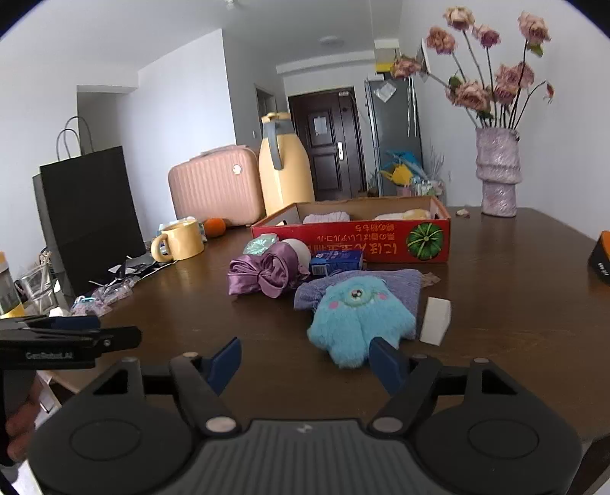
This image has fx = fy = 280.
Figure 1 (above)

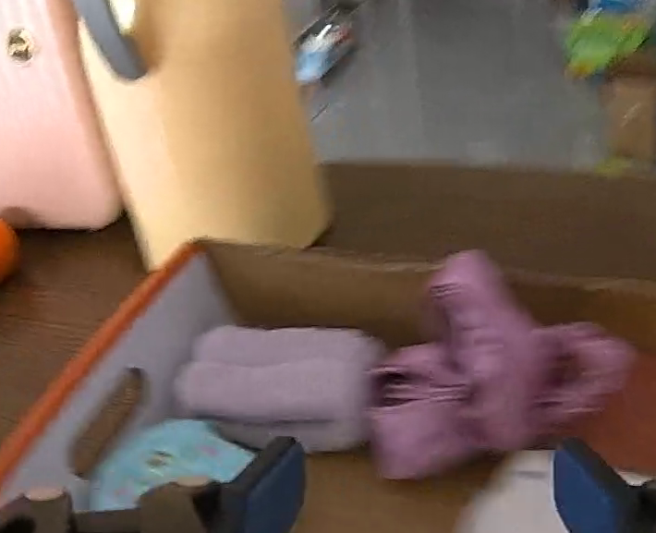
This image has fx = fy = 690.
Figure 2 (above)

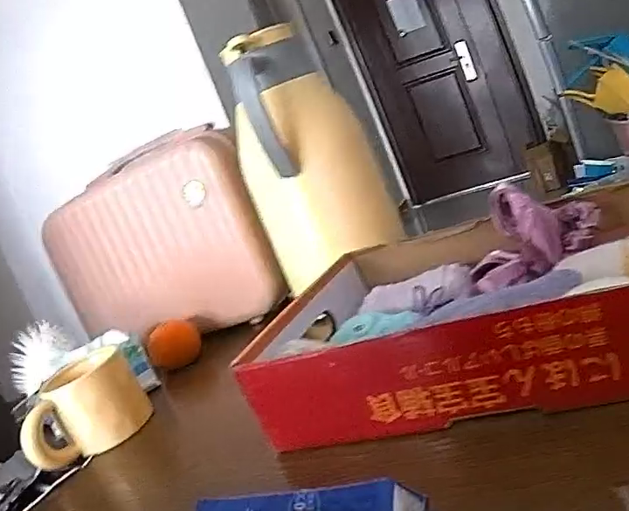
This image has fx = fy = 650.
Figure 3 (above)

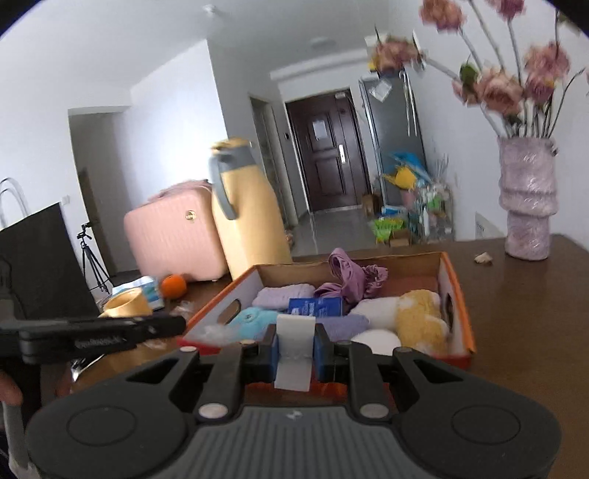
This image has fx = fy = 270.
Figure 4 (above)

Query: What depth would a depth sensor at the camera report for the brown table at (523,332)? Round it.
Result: 25 centimeters
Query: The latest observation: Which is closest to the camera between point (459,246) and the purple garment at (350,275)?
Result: the purple garment at (350,275)
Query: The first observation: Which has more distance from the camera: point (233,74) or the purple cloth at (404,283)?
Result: point (233,74)
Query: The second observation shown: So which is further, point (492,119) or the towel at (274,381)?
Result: point (492,119)
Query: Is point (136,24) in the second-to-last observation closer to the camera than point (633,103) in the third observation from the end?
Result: no
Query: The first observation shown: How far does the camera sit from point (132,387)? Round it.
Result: 7 centimeters
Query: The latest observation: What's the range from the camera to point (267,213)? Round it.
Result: 53 centimeters
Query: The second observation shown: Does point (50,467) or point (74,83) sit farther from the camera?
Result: point (74,83)
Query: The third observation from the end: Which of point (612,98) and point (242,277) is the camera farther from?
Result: point (612,98)
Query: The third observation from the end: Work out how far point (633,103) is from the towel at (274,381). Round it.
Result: 183 centimeters
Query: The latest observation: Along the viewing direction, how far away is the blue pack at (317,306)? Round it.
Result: 36 centimeters
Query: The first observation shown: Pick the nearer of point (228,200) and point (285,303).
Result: point (285,303)
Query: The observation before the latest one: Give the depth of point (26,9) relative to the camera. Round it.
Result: 317 centimeters
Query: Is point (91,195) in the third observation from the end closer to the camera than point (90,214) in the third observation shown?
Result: yes
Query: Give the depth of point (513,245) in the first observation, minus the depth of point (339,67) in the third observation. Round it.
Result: -422 centimeters
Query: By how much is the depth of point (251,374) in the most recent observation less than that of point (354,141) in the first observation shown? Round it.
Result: 436 centimeters
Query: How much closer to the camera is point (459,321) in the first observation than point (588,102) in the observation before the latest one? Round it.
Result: 237 centimeters
